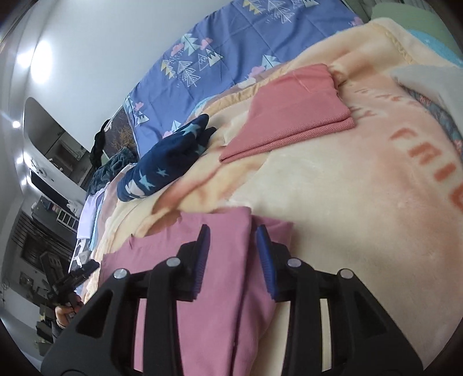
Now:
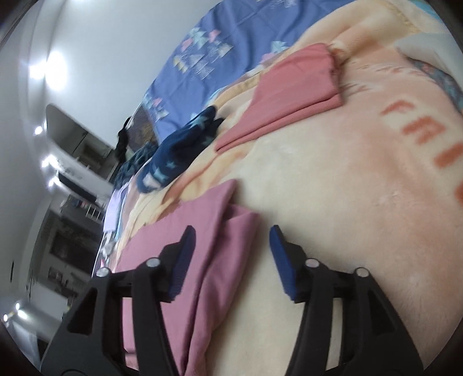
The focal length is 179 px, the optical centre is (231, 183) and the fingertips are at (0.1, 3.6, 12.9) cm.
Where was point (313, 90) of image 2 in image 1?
[325, 110]
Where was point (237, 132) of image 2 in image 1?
[247, 142]
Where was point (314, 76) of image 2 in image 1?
[320, 96]
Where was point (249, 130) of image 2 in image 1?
[263, 142]
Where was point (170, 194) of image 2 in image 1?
[164, 204]
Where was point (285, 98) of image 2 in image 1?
[296, 115]
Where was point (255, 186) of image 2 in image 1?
[279, 196]
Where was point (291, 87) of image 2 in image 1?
[298, 104]
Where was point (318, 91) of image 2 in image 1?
[332, 112]
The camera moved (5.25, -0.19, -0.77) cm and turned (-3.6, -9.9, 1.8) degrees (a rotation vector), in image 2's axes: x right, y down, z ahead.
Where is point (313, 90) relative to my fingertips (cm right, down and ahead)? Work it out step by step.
Match in image 1: (325, 110)
Lens distortion: too large to triangulate
Depth ≈ 16.3 cm
Right of the camera ≈ 9.0 cm
Down from the camera ≈ -10.3 cm
From the fingertips = (right, down, depth) − fingertips = (9.0, -10.3, 16.3) − (0.1, 3.6, 12.9) = (8.9, -13.9, 3.4) cm
Would closing now pinch that exact spot? no
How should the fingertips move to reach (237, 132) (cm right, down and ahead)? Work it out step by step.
Match in image 1: (247, 142)
Lens distortion: small
Without the rotation = (247, 142) rotated by (3.6, 9.9, -1.8) degrees = (278, 127)
Parallax in x = 278 − 237 = 41 px
Pixels from centre = 278 − 231 = 47 px
Depth = (focal length × move right − pixels from centre × move ahead) / parallax = (179 × 5.25 − 47 × (-0.77)) / 41 = (939.75 − (-36.19)) / 41 = 975.94 / 41 = 23.8 cm
Right of the camera ≈ 0.8 cm
Down from the camera ≈ -7.1 cm
From the fingertips = (right, down, depth) − fingertips = (0.8, -7.1, 23.8) − (0.1, 3.6, 12.9) = (0.7, -10.7, 10.9) cm
Would closing now pinch that exact spot? no
